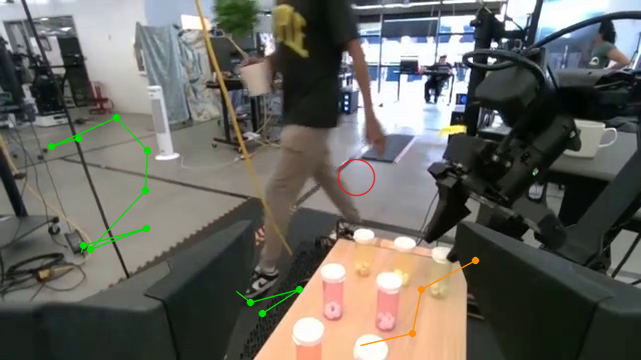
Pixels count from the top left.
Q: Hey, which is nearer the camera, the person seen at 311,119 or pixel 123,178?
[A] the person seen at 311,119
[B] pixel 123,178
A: A
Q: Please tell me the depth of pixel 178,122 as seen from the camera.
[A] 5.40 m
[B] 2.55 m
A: A
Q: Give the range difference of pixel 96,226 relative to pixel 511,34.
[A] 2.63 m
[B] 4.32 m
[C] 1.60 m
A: C
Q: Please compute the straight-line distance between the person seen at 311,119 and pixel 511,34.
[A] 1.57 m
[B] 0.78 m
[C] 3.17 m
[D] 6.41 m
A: B
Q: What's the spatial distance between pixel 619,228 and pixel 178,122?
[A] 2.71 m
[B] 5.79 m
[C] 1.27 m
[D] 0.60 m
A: B
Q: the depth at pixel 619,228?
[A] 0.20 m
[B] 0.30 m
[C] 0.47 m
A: C
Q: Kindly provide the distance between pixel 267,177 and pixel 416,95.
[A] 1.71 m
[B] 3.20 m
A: B
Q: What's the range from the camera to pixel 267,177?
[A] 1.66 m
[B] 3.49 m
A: B
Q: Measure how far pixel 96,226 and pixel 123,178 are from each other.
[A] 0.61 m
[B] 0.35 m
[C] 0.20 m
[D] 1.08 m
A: D
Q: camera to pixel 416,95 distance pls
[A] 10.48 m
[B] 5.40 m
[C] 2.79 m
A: B
